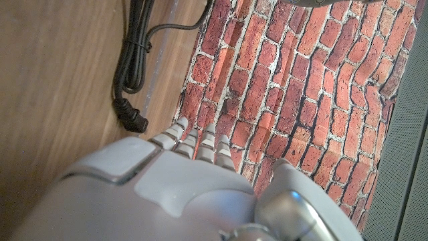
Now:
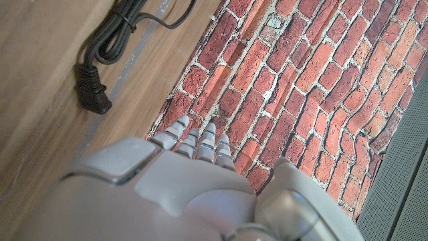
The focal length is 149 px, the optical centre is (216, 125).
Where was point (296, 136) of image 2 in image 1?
[307, 99]
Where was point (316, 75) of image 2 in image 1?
[316, 35]
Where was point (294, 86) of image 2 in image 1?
[297, 52]
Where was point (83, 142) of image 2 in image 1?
[136, 134]
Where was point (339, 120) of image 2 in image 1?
[346, 75]
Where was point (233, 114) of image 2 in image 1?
[244, 92]
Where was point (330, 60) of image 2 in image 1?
[328, 17]
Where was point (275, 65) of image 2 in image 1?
[275, 36]
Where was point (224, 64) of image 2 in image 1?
[226, 47]
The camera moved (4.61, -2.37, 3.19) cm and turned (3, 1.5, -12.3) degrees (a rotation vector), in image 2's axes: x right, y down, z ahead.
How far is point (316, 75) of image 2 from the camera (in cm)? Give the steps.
Same point in image 1: (316, 35)
Lens distortion: small, but non-square pixels can throw off triangulation
Estimated depth ≈ 56.0 cm
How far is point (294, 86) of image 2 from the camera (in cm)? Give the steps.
Same point in image 1: (297, 52)
Lens distortion: small, but non-square pixels can throw off triangulation
Estimated depth ≈ 55.8 cm
